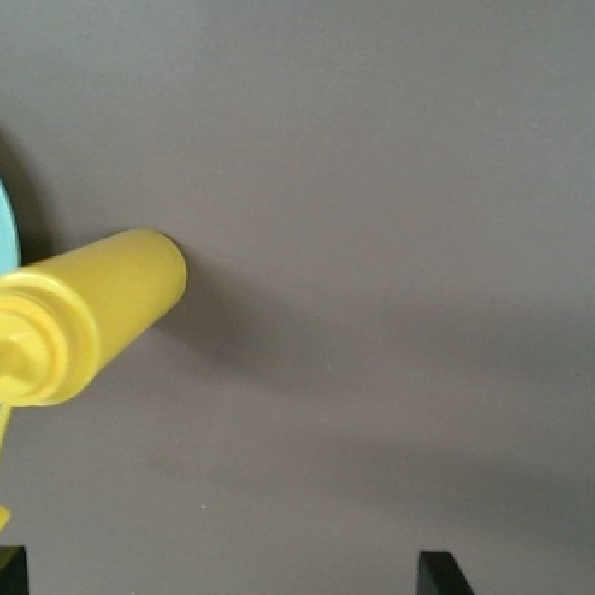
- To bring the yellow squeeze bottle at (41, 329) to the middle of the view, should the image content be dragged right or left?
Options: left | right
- right
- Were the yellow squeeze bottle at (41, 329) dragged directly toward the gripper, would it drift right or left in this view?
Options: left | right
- right
